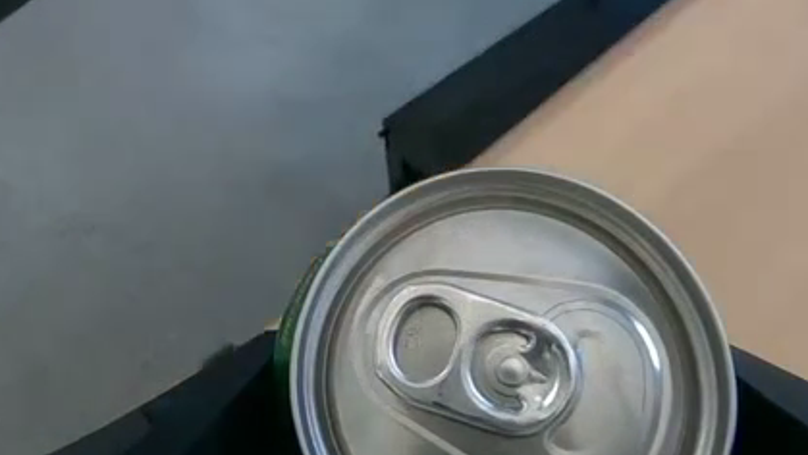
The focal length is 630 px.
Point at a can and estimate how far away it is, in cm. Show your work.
Position in the image: (506, 373)
Edges: (282, 385), (733, 379)
Size in pixels = √((733 − 282)² + (385 − 379)²) = 451 px
Real size ≈ 5.9 cm
Distance from the camera = focal length × real size / size in pixels = 630 × 5.9 / 451 = 8.2 cm
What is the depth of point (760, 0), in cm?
25.1
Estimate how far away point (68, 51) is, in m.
1.354
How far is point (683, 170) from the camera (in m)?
0.235
